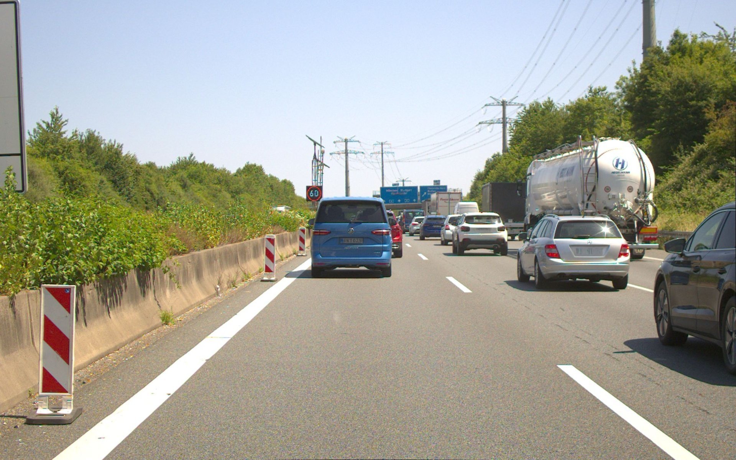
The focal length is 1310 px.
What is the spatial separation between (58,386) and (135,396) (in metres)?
0.76

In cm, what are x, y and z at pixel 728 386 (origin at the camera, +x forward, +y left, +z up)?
(1152, -318, -140)

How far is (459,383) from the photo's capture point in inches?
457

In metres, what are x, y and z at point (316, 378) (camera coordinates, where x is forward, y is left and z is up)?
(11.86, 0.45, -1.38)

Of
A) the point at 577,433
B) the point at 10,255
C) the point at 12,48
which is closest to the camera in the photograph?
the point at 577,433

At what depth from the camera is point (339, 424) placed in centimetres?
938

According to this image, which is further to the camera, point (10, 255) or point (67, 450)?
point (10, 255)

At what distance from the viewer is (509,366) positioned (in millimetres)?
12970

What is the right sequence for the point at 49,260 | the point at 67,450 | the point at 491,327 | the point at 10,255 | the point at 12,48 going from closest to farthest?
1. the point at 67,450
2. the point at 10,255
3. the point at 49,260
4. the point at 12,48
5. the point at 491,327

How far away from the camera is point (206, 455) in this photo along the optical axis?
8.33 meters

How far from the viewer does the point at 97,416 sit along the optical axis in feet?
31.9

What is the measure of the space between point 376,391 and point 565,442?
2731 millimetres

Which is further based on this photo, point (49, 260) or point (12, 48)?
point (12, 48)

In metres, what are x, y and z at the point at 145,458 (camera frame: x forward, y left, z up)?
(8.11, 1.36, -1.43)

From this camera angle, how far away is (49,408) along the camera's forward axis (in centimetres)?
945

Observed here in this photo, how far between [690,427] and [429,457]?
2.21 meters

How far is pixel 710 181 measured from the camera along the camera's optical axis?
69.0m

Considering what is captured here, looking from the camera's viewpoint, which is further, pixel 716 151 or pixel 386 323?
pixel 716 151

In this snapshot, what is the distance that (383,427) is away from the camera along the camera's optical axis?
930 centimetres

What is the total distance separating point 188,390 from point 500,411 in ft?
9.21

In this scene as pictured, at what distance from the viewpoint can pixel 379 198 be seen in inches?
1177

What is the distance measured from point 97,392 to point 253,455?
3.17m

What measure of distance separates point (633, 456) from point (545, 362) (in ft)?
16.9
